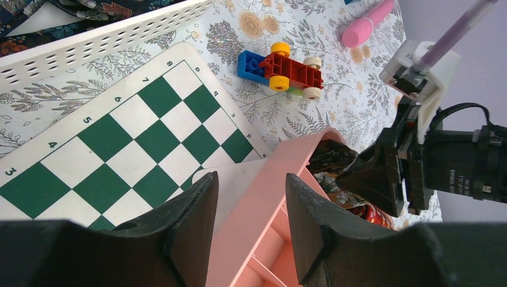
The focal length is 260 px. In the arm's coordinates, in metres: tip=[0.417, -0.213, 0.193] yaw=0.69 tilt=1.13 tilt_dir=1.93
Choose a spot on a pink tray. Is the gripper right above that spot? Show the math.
Pink tray: pixel (250, 255)
Spot straight below the gripper: (164, 181)
Gap right in the image ≈ 0.053 m
Gap up in the image ≈ -0.067 m
Image right, in the arm's axes = (cos(yaw), sin(yaw)) = (cos(0.69), sin(0.69)) = (0.771, 0.637)
Image up, in the arm's axes = (-sin(yaw), cos(yaw)) = (-0.637, 0.771)
Move = gap right × image right + gap up × image up = 0.053 × (0.771, 0.637) + (-0.067) × (-0.637, 0.771) = (0.084, -0.018) m
New position = tip + move = (0.417, -0.213) + (0.084, -0.018) = (0.501, -0.231) m
Distance to move = √(0.084² + (-0.018)²) = 0.086 m
Lined up (within 0.02 m)? 0.086 ≥ 0.02, so no
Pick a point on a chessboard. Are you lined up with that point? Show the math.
Chessboard: pixel (164, 128)
Spot straight below the gripper: (164, 181)
Gap right in the image ≈ -0.004 m
Gap up in the image ≈ 0.061 m
Image right, in the arm's axes = (cos(yaw), sin(yaw)) = (cos(0.69), sin(0.69)) = (0.771, 0.637)
Image up, in the arm's axes = (-sin(yaw), cos(yaw)) = (-0.637, 0.771)
Move = gap right × image right + gap up × image up = -0.004 × (0.771, 0.637) + 0.061 × (-0.637, 0.771) = (-0.042, 0.044) m
New position = tip + move = (0.417, -0.213) + (-0.042, 0.044) = (0.375, -0.169) m
Distance to move = √((-0.042)² + 0.044²) = 0.061 m
Lined up (within 0.02 m)? 0.061 ≥ 0.02, so no
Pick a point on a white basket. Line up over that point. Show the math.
White basket: pixel (153, 20)
Spot straight below the gripper: (164, 181)
Gap right in the image ≈ -0.038 m
Gap up in the image ≈ 0.149 m
Image right, in the arm's axes = (cos(yaw), sin(yaw)) = (cos(0.69), sin(0.69)) = (0.771, 0.637)
Image up, in the arm's axes = (-sin(yaw), cos(yaw)) = (-0.637, 0.771)
Move = gap right × image right + gap up × image up = -0.038 × (0.771, 0.637) + 0.149 × (-0.637, 0.771) = (-0.124, 0.091) m
New position = tip + move = (0.417, -0.213) + (-0.124, 0.091) = (0.293, -0.122) m
Distance to move = √((-0.124)² + 0.091²) = 0.154 m
Lined up already (within 0.02 m)? 0.154 ≥ 0.02, so no
